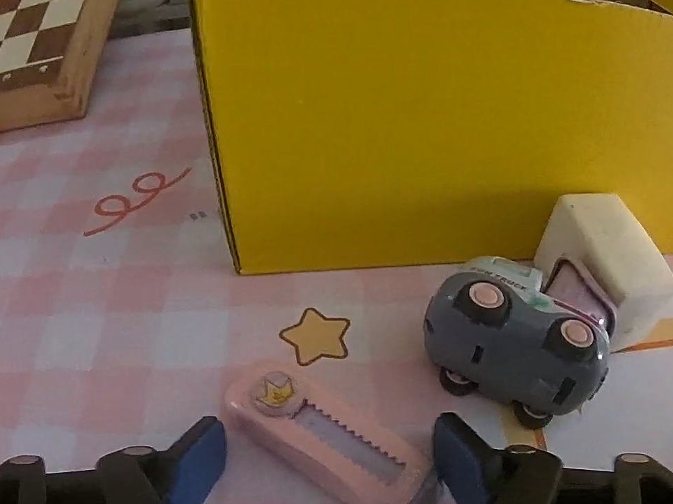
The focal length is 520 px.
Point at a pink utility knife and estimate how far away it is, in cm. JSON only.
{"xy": [330, 447], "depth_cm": 14.7}
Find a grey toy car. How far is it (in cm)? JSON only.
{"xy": [515, 349], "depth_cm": 14.9}
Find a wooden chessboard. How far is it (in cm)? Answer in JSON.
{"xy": [30, 28], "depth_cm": 27.7}
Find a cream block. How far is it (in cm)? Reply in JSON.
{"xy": [609, 258], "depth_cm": 16.2}
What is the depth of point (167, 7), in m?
0.458
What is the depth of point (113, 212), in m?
0.240
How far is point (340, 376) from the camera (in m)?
0.180
